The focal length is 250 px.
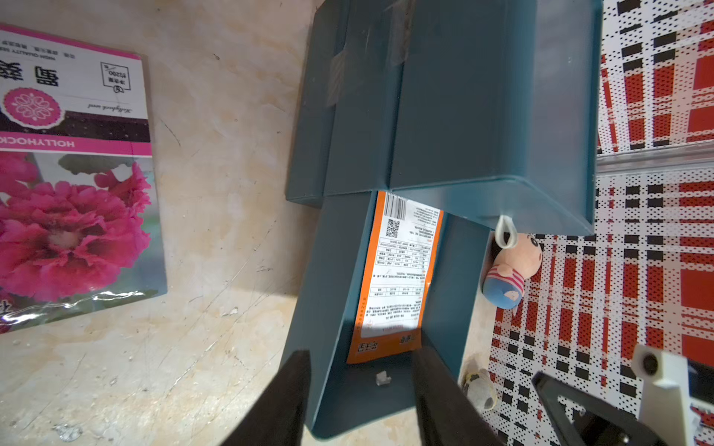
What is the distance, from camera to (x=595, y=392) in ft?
1.698

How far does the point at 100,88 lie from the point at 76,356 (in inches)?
7.01

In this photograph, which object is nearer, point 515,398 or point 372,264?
point 372,264

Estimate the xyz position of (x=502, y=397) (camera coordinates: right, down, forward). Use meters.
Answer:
(0.362, 0.415, 0.623)

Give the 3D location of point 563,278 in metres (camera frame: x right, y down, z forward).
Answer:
(0.505, 0.134, 0.612)

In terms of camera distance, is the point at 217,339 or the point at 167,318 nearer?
the point at 167,318

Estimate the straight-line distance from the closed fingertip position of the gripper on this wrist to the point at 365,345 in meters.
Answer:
0.167

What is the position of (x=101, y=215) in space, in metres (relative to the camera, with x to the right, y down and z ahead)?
(-0.184, -0.003, 0.179)

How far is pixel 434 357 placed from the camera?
0.284ft

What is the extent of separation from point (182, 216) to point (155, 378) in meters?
0.124

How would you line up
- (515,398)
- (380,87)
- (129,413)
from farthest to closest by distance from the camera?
(515,398) → (129,413) → (380,87)

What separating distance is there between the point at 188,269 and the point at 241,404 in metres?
0.135

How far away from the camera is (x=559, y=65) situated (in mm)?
137

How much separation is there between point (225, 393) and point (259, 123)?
245 mm

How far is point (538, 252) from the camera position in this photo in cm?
54.2

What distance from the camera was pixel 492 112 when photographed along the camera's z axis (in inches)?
4.36

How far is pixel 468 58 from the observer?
12.3 centimetres

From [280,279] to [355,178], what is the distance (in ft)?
0.497

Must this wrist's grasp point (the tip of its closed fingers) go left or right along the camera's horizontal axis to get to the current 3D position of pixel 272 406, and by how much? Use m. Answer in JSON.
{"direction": "left", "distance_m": 0.023}

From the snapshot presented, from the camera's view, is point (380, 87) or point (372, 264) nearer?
point (380, 87)

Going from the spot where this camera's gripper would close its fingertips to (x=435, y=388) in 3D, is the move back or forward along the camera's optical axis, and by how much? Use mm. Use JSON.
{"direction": "back", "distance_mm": 24}

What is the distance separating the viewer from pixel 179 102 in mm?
209

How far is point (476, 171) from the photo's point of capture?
0.113 meters

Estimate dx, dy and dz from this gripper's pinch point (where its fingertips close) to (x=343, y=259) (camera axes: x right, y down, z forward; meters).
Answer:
(-0.010, -0.025, 0.077)

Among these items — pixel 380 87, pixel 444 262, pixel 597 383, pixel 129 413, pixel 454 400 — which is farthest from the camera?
pixel 597 383

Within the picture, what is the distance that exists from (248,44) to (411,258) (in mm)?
263

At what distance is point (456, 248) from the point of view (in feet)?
0.988
